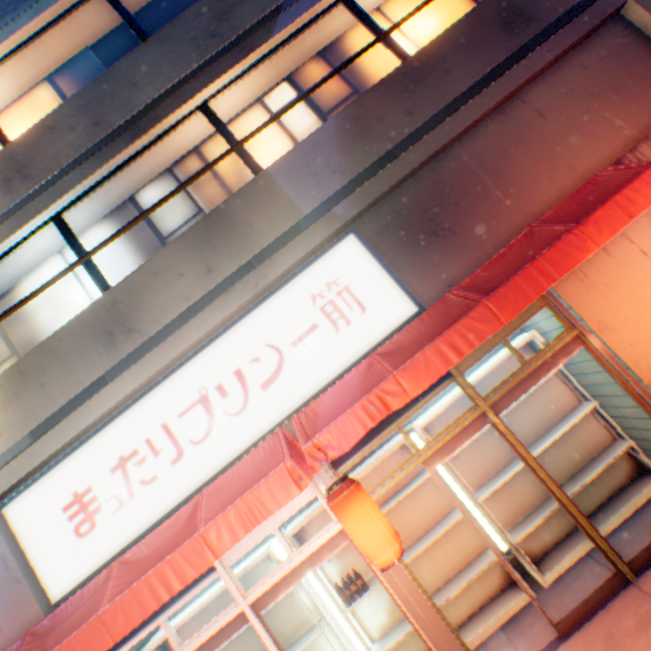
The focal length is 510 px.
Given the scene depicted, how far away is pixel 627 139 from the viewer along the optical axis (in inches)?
283

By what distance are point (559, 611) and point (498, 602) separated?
1101 mm

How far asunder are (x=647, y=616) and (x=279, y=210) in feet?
20.1

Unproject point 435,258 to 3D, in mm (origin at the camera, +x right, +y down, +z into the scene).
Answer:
(1500, -954, 7103)

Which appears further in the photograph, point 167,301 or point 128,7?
point 128,7

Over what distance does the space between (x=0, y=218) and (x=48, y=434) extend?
3.30 m

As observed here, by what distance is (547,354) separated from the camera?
6.72 metres

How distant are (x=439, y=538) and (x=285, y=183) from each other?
576cm

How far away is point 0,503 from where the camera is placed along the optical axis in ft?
22.7

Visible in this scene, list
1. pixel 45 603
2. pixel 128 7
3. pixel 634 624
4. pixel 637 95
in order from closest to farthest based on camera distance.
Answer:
pixel 634 624 < pixel 45 603 < pixel 637 95 < pixel 128 7

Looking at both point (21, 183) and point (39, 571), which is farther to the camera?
point (21, 183)

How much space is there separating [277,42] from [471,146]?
3.37 meters

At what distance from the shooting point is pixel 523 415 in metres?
8.31

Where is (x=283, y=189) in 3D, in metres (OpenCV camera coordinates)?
(-0.60, -1.94, 7.07)

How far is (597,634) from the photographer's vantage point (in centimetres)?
599

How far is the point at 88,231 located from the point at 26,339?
2025 mm

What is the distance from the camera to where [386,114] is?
23.4ft

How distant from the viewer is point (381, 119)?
23.4ft

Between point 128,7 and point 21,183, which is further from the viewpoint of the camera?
point 128,7

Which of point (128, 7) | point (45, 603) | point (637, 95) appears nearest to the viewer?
point (45, 603)

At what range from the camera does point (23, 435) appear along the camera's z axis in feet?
22.3

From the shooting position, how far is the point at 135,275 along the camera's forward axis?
7015mm

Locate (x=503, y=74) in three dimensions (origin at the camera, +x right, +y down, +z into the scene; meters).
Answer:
(2.50, -3.59, 7.15)
